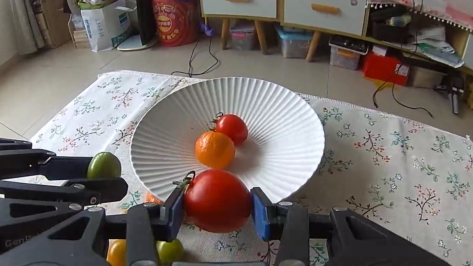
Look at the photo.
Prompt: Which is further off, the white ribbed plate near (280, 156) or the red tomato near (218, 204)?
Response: Probably the white ribbed plate.

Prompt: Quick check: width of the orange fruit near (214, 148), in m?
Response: Somewhere near 0.042 meters.

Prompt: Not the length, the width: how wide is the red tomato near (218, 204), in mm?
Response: Something like 35 millimeters.

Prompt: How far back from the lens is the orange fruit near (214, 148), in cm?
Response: About 25.0 centimeters from the camera.

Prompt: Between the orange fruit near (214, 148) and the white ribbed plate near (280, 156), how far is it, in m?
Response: It comes to 0.071 meters.

